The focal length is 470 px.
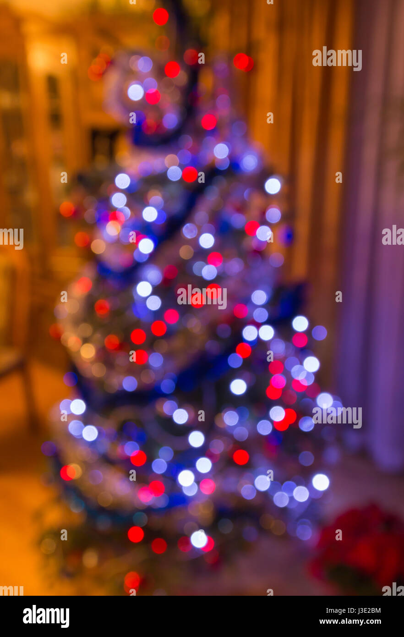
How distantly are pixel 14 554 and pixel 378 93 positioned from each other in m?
2.31

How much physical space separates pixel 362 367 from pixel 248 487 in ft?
2.89

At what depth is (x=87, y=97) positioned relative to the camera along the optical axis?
2.60 metres

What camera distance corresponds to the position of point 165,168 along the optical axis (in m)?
1.56

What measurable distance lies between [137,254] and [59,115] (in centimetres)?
167

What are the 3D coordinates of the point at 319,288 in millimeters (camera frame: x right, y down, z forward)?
(567, -143, 2271)

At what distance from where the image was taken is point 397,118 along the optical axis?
1.92 meters

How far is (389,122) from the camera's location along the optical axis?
76.7 inches

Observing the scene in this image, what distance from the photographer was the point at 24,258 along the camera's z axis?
2365 millimetres

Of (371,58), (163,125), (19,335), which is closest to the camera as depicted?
(163,125)

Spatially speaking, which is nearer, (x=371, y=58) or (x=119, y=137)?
(x=371, y=58)

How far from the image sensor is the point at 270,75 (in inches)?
82.4

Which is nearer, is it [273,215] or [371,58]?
[273,215]

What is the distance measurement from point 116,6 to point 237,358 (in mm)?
2001

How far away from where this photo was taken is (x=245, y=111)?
2.21 m

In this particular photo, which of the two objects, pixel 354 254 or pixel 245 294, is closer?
pixel 245 294

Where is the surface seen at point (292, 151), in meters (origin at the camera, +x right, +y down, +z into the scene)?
(0.42, -0.77, 2.16)

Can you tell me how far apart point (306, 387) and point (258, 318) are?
1.03 feet

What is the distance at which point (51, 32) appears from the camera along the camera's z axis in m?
2.60

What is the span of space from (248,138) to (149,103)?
770 mm

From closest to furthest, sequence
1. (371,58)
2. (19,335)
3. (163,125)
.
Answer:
1. (163,125)
2. (371,58)
3. (19,335)

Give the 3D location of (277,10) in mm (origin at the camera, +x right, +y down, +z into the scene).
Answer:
(323, -1314, 2006)
